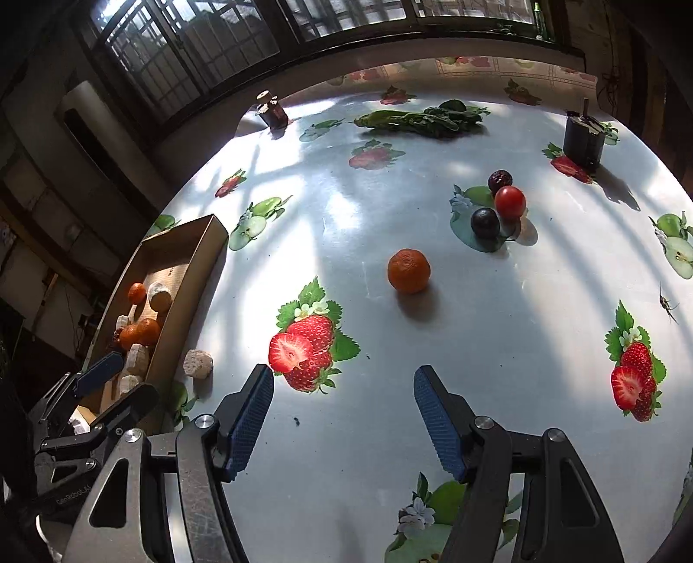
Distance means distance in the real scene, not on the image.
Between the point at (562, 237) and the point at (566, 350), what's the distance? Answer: Somewhere around 10.4 centimetres.
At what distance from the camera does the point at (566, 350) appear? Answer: Its depth is about 12.8 centimetres.
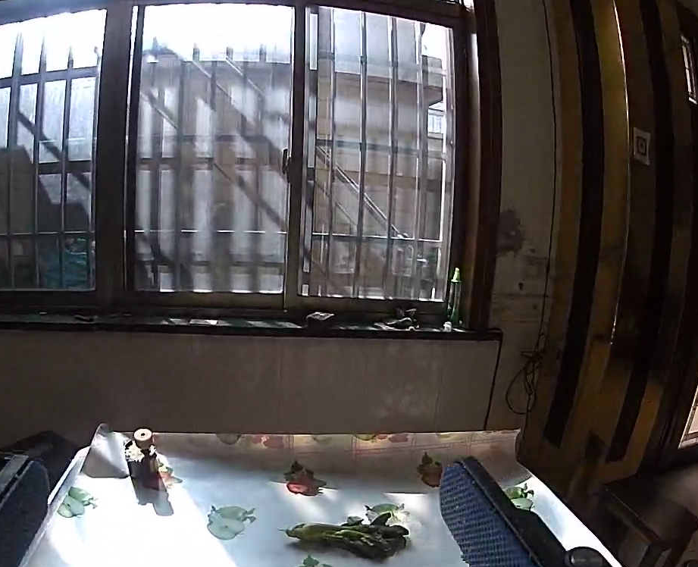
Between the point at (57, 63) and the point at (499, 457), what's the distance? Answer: Somewhere around 178.0 centimetres.
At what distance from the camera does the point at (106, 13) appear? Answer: Its depth is about 126.8 centimetres.
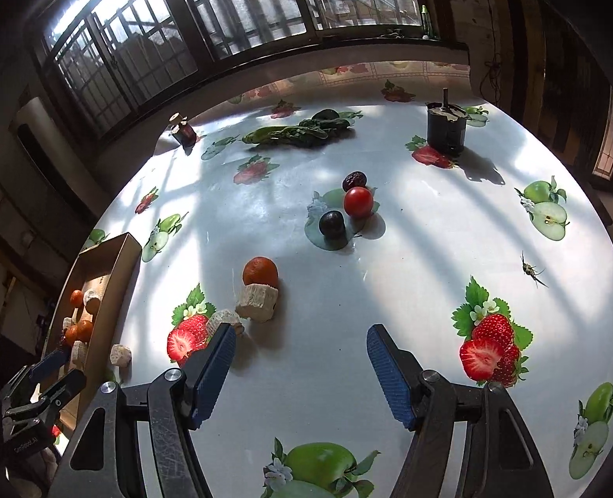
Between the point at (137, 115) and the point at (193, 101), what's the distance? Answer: Somewhere around 55.7 centimetres.
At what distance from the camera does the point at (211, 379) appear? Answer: Its depth is about 7.6 centimetres.
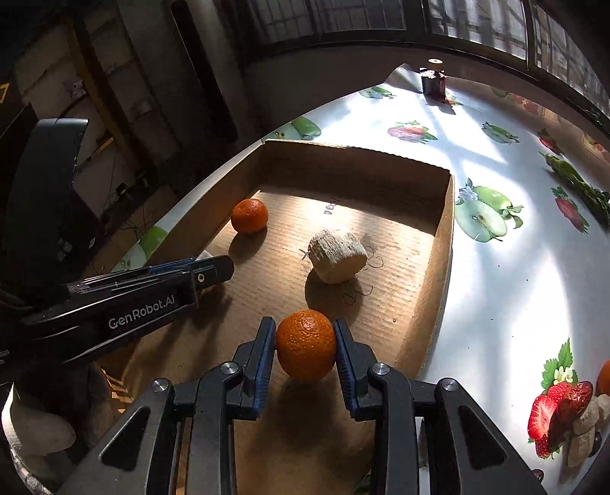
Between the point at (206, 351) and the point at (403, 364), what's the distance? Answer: Somewhere around 13.1 centimetres.
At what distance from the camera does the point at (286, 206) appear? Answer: Its depth is about 21.8 centimetres.
